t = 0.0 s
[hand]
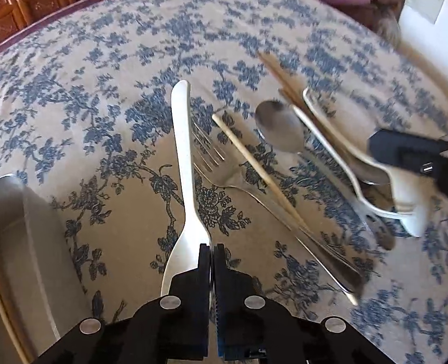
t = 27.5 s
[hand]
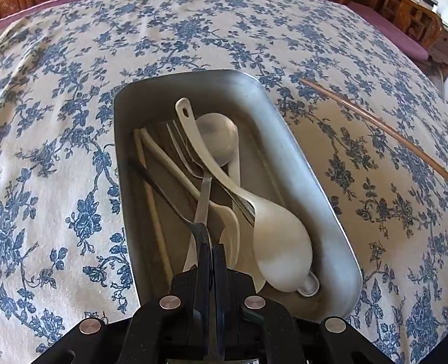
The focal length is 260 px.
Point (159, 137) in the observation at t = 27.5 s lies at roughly 225 millimetres from the camera.
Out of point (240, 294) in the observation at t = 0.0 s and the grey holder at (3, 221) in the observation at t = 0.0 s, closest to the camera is point (240, 294) in the observation at t = 0.0 s.
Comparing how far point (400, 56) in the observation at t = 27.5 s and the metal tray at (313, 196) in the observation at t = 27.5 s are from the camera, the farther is point (400, 56) in the observation at t = 27.5 s.
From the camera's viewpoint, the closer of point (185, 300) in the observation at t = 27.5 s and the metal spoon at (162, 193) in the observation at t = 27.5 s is point (185, 300) in the observation at t = 27.5 s.
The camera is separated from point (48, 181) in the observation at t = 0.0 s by 198 millimetres.
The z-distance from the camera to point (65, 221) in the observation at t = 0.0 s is 179 millimetres.
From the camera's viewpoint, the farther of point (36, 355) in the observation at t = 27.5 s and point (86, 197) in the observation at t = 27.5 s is point (86, 197) in the observation at t = 27.5 s.
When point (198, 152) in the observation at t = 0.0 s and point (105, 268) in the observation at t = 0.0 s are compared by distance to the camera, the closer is point (105, 268) in the observation at t = 0.0 s.
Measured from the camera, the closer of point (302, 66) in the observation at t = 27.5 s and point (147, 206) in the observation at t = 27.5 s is point (147, 206) in the observation at t = 27.5 s.
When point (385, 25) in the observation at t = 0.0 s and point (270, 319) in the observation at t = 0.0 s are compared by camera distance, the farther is point (385, 25) in the observation at t = 0.0 s.
